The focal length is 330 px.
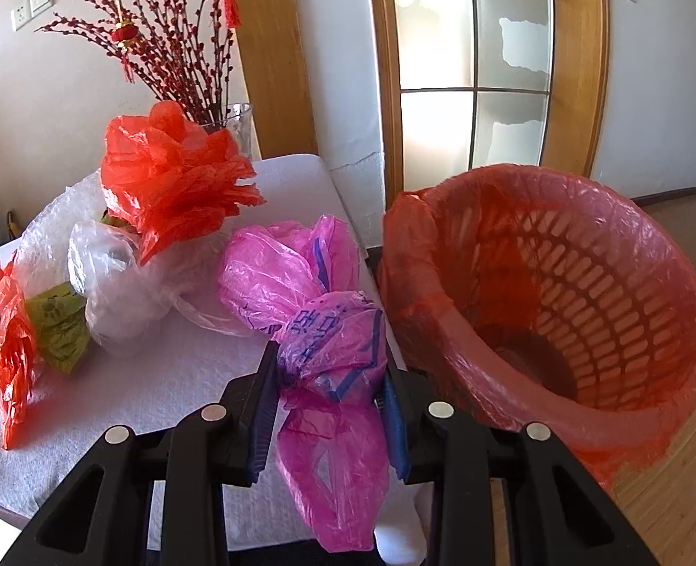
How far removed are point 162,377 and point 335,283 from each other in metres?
0.120

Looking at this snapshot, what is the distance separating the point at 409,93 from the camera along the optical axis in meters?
1.107

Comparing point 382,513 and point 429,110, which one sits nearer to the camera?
point 382,513

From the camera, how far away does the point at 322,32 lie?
67.5cm

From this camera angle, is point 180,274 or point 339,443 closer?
point 339,443

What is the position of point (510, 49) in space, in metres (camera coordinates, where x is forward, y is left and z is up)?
(1.018, -0.715, 0.972)

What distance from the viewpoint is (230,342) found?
188 mm

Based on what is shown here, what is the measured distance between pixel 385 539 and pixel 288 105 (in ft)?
2.940

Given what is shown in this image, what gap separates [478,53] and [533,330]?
1.194 m

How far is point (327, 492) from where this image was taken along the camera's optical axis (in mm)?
92

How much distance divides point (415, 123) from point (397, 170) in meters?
0.372

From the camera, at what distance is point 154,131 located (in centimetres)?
17.5

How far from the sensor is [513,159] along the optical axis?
4.624 feet

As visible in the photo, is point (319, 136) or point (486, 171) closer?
point (486, 171)

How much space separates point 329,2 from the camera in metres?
0.618

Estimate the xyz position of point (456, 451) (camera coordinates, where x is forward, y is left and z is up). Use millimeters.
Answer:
(64, -24, -37)

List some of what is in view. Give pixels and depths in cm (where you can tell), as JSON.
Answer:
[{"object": "orange-lined trash basket", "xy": [596, 283], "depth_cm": 30.6}, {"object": "pink bag", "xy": [323, 331], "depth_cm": 10.3}, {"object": "wood-framed glass door", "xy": [473, 52]}]

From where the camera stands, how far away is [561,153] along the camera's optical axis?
4.131ft
